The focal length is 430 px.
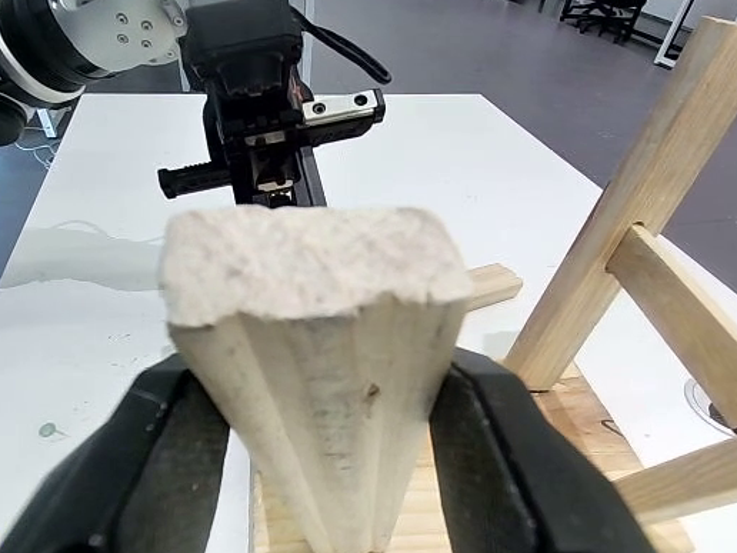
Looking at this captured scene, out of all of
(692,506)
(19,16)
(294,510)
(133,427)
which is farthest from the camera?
(19,16)

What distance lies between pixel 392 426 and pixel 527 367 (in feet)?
0.737

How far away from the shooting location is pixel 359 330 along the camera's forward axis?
0.212 feet

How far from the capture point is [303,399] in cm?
7.4

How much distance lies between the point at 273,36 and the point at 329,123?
5.1cm

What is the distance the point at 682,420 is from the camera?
0.317 m

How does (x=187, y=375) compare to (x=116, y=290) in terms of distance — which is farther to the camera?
(x=116, y=290)

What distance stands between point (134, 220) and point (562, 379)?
410 mm

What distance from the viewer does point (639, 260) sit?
0.733ft

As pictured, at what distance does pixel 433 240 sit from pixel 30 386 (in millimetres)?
322

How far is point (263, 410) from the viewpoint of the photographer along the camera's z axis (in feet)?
0.249

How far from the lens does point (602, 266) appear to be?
0.243 m

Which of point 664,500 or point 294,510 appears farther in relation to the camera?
point 664,500

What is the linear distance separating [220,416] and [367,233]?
0.151 feet

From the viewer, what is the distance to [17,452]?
0.235 m

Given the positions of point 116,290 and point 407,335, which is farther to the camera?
point 116,290

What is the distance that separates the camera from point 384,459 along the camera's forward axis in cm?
10.1

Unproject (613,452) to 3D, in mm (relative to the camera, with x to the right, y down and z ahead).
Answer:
(150, 108, 268)

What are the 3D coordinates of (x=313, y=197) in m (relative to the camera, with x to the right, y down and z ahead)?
(-0.029, -0.041, 0.233)

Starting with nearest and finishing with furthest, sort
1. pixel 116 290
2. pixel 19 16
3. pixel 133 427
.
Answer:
pixel 133 427
pixel 19 16
pixel 116 290

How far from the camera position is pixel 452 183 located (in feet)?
1.862

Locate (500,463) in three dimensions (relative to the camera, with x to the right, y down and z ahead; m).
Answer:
(0.018, 0.026, 0.059)

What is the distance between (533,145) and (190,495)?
2.379ft
